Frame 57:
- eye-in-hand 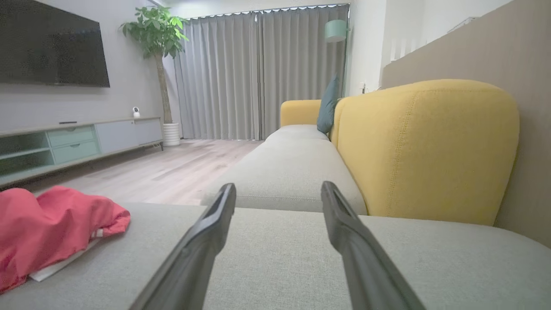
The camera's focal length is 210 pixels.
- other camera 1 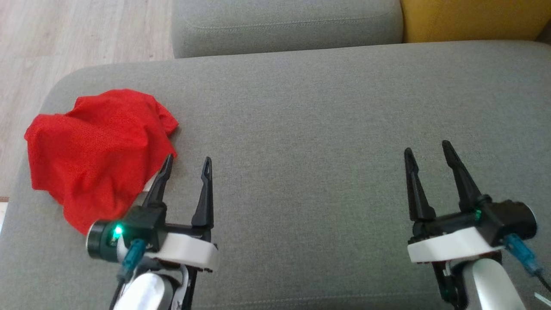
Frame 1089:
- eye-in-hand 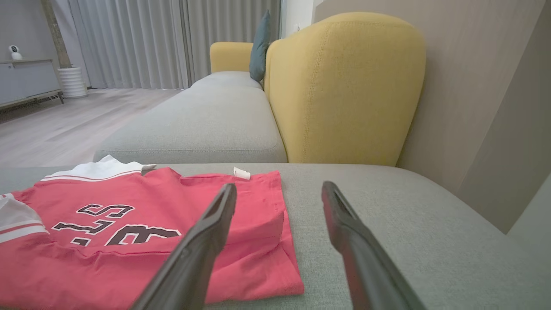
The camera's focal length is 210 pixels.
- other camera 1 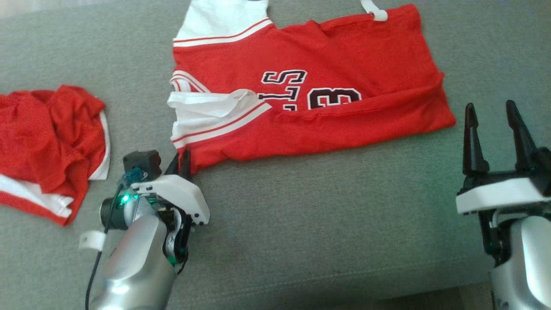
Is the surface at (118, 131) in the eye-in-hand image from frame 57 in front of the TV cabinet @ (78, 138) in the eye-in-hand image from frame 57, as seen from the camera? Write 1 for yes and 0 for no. 0
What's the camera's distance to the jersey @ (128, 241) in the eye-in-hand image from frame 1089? I'd estimate 0.23 m.
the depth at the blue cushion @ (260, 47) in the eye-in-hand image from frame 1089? Roughly 1.61 m from the viewpoint.
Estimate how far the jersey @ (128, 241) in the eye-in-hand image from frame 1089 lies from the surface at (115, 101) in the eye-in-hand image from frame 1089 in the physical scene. I'd say 3.03 m.
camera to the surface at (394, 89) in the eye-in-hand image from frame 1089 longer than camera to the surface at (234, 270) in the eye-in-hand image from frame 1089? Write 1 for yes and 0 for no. 1
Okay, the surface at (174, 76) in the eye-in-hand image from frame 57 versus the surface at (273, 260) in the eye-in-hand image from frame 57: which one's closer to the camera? I'd say the surface at (273, 260) in the eye-in-hand image from frame 57.
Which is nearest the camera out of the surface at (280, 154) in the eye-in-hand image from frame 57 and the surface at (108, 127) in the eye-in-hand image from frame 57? The surface at (280, 154) in the eye-in-hand image from frame 57, I think.
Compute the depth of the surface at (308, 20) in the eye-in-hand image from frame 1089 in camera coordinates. 1.64 m from the camera.
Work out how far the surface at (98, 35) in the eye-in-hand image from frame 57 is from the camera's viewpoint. It's roughly 2.29 m from the lens.
